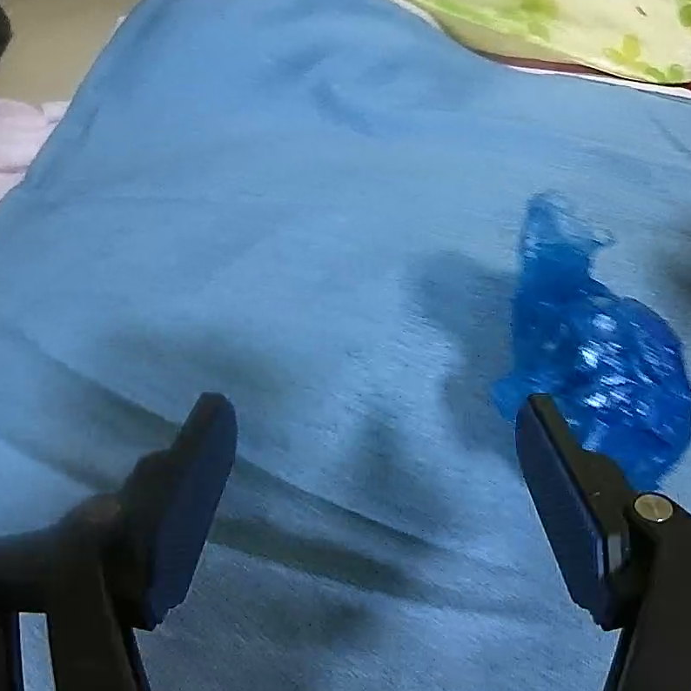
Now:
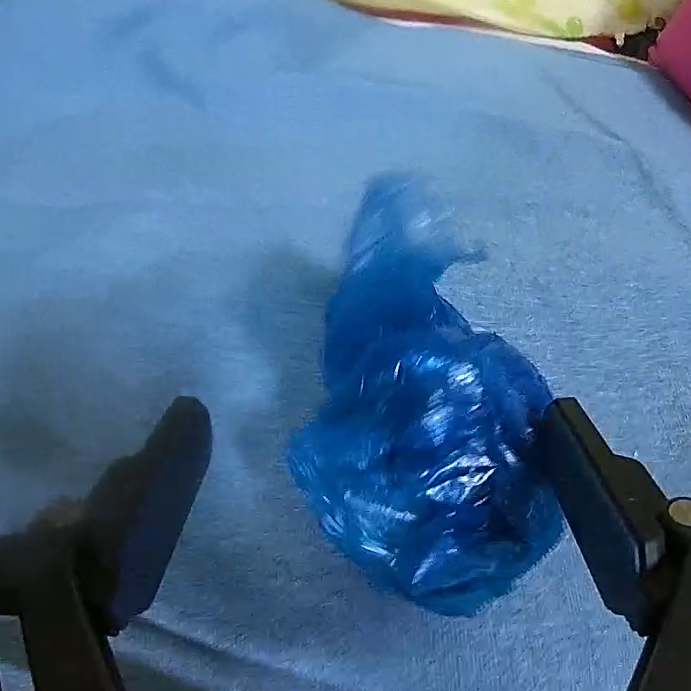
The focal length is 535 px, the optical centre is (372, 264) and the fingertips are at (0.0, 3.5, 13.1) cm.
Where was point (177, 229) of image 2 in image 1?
[367, 229]
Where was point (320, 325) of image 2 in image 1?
[499, 301]
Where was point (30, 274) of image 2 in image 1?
[238, 257]
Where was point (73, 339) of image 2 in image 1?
[285, 306]
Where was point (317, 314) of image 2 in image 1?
[492, 294]
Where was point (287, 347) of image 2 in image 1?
[473, 317]
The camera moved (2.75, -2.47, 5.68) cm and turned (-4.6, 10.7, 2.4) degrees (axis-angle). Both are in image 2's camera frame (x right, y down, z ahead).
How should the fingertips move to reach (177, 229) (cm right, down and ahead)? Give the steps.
Same point in image 1: (367, 229)
Lens distortion: too large to triangulate
Depth ≈ 22.0 cm
Right of the camera ≈ -8.4 cm
Down from the camera ≈ -1.5 cm
From the fingertips = (right, down, depth) − fingertips = (-8.4, -1.5, 22.0) − (0.0, 3.5, 13.1) = (-8.4, -5.0, 8.9) cm
Is that point where the fingertips would close? no
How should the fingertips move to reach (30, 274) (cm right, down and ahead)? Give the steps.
Same point in image 1: (238, 257)
Lens distortion: too large to triangulate
Depth ≈ 18.8 cm
Right of the camera ≈ -14.1 cm
Down from the camera ≈ 0.4 cm
From the fingertips = (right, down, depth) − fingertips = (-14.1, 0.4, 18.8) − (0.0, 3.5, 13.1) = (-14.1, -3.1, 5.7) cm
Is that point where the fingertips would close? no
